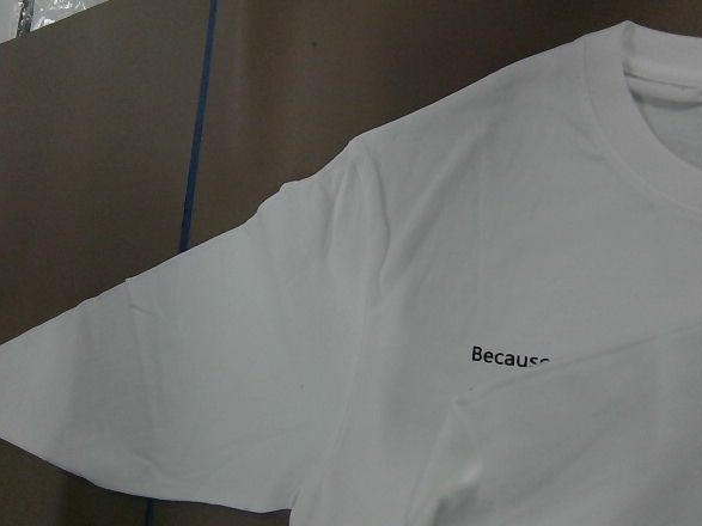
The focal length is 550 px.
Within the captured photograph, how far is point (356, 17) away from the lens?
41.9 cm

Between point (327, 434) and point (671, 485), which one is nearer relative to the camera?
point (671, 485)

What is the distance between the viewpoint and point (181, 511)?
16.68 inches

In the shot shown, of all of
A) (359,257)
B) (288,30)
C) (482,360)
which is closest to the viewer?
(482,360)

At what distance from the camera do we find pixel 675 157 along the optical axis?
28.8 cm

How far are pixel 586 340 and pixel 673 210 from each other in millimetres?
81

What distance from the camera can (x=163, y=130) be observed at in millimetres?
513

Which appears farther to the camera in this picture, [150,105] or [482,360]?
[150,105]

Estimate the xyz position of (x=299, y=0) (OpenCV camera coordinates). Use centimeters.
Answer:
(-4.2, -21.4, 45.3)

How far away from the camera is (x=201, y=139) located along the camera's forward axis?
485 mm

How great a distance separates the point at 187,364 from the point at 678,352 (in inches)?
13.55

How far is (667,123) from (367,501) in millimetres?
279

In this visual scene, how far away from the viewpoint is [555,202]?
31.6cm

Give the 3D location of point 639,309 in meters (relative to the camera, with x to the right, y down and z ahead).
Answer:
(0.150, 0.024, 0.284)

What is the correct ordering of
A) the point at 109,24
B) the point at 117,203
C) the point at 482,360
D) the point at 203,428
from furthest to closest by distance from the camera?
the point at 109,24, the point at 117,203, the point at 203,428, the point at 482,360

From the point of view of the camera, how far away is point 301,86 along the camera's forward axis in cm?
43.5

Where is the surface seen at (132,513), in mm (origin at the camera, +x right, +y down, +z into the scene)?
(-177, 203, 451)

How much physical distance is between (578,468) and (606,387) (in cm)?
4.1

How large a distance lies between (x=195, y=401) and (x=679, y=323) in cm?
33.7

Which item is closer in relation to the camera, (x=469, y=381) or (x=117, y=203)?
(x=469, y=381)

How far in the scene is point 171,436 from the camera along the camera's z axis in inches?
17.29

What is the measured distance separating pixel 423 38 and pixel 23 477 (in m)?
0.533

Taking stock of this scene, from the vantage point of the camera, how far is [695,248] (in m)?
0.276
